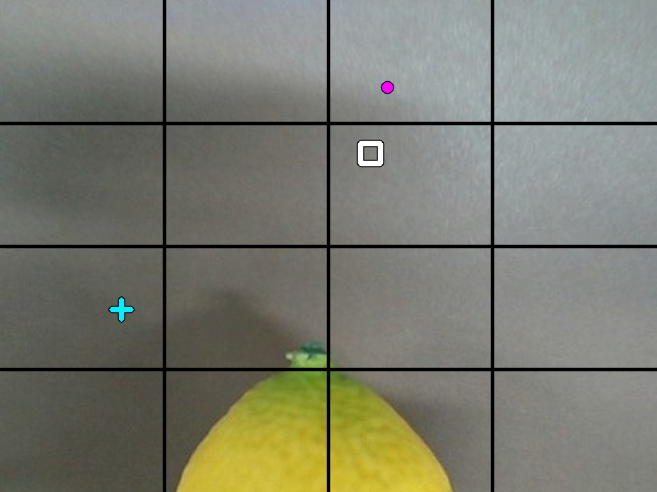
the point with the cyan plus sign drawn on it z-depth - 18cm.
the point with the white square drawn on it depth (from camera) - 18cm.
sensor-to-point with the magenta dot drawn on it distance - 17cm.
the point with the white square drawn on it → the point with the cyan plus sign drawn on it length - 8cm.
